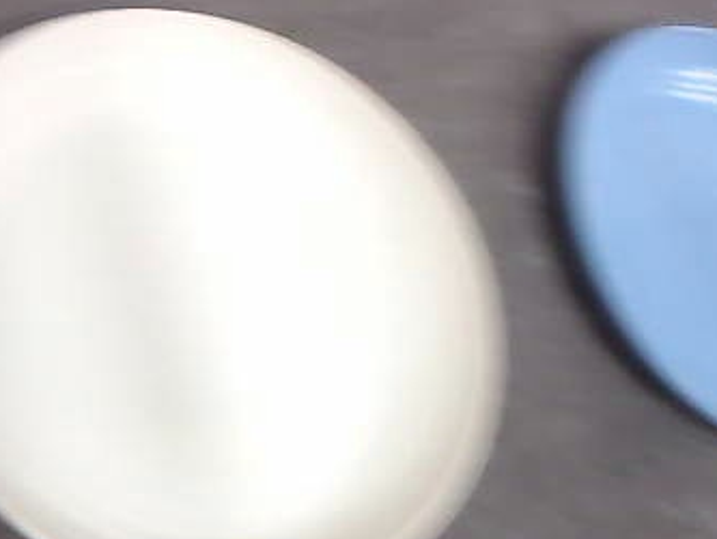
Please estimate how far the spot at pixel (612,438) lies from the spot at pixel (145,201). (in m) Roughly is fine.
~0.21 meters
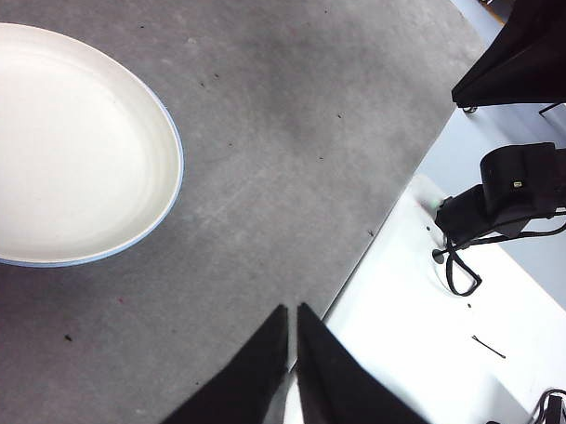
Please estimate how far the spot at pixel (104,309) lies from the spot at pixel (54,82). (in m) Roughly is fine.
~0.19 meters
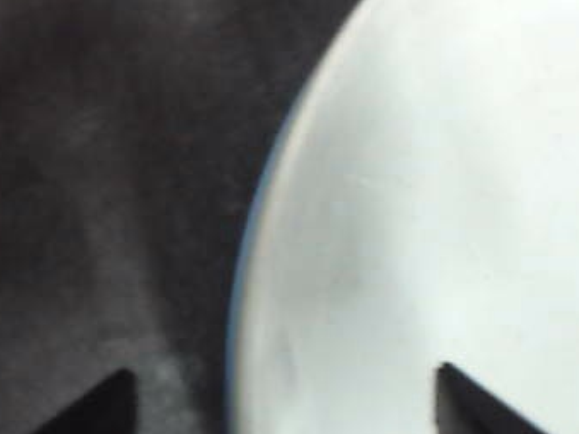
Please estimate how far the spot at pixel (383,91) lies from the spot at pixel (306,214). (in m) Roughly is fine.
~0.03 meters
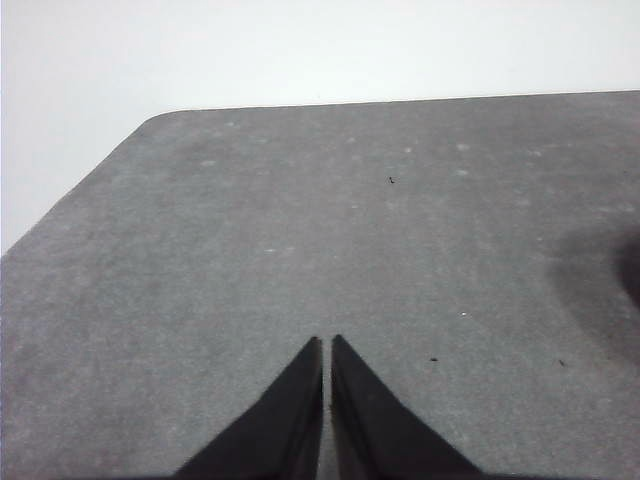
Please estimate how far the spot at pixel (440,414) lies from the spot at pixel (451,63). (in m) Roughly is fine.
~0.58 meters
